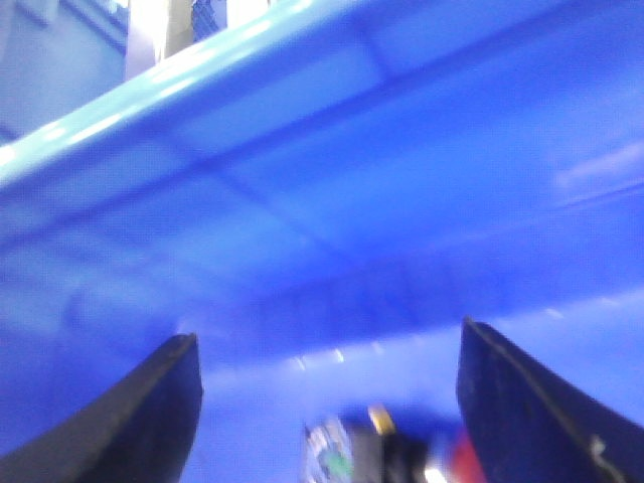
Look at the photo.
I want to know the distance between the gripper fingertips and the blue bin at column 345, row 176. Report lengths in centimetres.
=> ~9.2 centimetres
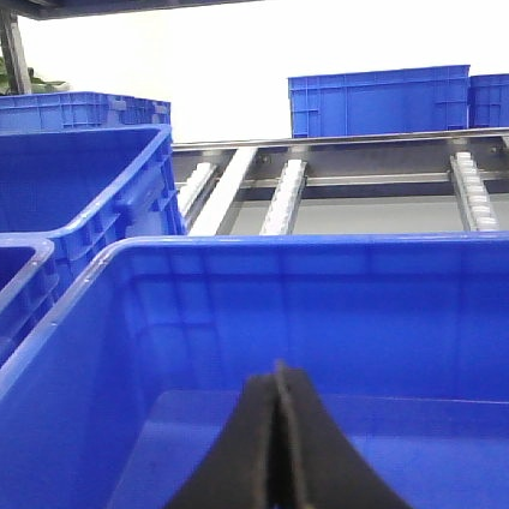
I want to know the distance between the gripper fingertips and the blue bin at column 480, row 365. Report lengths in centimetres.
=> ~41.7 centimetres
